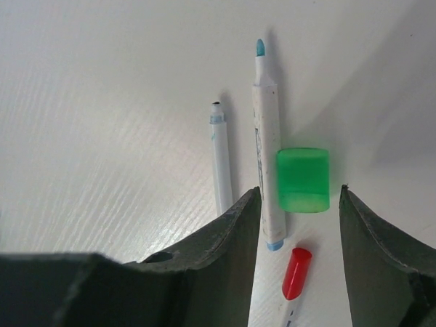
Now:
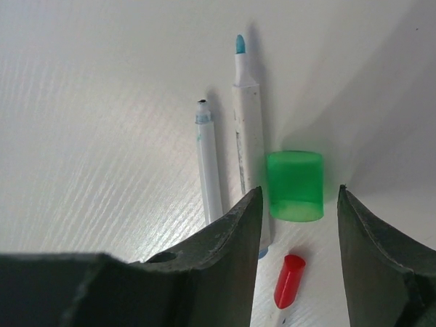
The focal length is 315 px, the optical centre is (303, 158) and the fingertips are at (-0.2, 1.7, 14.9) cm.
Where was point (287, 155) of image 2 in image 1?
[295, 152]
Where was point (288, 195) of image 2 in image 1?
[296, 188]
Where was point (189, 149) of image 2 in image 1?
[203, 148]
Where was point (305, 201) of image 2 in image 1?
[313, 193]
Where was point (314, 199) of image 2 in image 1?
[321, 191]
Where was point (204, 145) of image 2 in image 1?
[218, 144]
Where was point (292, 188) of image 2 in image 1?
[300, 181]
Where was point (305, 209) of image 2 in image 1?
[313, 201]
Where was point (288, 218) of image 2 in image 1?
[297, 210]
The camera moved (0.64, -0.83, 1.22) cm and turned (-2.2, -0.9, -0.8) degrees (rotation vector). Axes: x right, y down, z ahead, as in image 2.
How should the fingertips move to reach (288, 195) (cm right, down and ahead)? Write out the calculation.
In image 1: (296, 188)
Lens distortion: small
Corrected for the turn = (296, 188) rotated by (2.2, 0.9, 0.8) degrees = (301, 176)
Shift in y = 176 - 195 = -19 px
Pixels from centre = 176 - 158 = 18 px
Depth = (focal length * move down - pixels from centre * move ahead) / shift = (315 * (-0.83) - 18 * 1.22) / (-19) = (-261.45 - 21.96) / (-19) = -283.41 / (-19) = 14.9 cm
Right of the camera = (x - centre x) * depth / focal length = (288 - 303) * 14.9 / 315 = -0.7 cm
Down from the camera = (y - centre y) * depth / focal length = (195 - 158) * 14.9 / 315 = 1.8 cm
Offset = (right, down, depth) - fingertips = (-0.7, 1.8, 14.9) - (-0.2, 1.7, 14.9) = (-0.5, 0.1, 0.0) cm
Between the fingers? yes
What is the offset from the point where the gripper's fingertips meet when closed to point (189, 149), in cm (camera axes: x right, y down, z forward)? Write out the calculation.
In image 1: (203, 148)
Lens distortion: small, but there's too little parallax to triangulate reliably
Depth: about 16.4 cm
Right of the camera = (x - centre x) * depth / focal length = (189 - 303) * 16.4 / 315 = -5.9 cm
Down from the camera = (y - centre y) * depth / focal length = (149 - 158) * 16.4 / 315 = -0.5 cm
Offset = (right, down, depth) - fingertips = (-5.9, -0.5, 16.4) - (-0.2, 1.7, 14.9) = (-5.7, -2.2, 1.5) cm
Between the fingers? no
